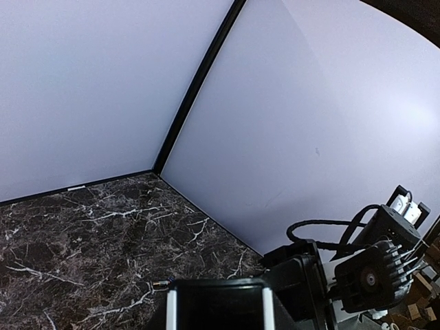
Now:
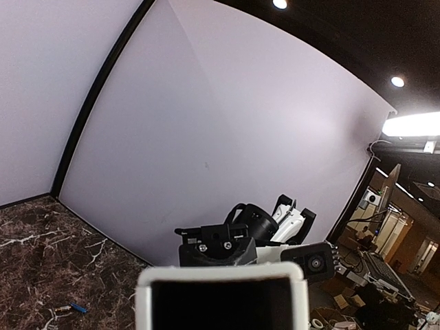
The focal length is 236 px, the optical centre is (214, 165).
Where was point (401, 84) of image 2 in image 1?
out of view
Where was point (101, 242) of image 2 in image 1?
[203, 221]
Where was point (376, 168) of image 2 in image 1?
out of view
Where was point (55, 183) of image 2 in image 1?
[158, 161]
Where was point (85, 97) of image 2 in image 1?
[192, 78]
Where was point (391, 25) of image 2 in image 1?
out of view
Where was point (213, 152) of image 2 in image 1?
[324, 138]
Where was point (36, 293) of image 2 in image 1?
[135, 266]
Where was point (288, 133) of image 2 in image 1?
[397, 124]
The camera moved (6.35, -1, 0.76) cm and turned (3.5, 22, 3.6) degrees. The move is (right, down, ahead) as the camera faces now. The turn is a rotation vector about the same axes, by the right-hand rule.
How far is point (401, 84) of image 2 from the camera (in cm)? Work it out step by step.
In image 1: out of view, so can't triangulate
Depth ≈ 196.4 cm
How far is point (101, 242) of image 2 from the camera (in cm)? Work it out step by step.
In image 1: (203, 221)
Lens distortion: too large to triangulate
Depth ≈ 70.9 cm
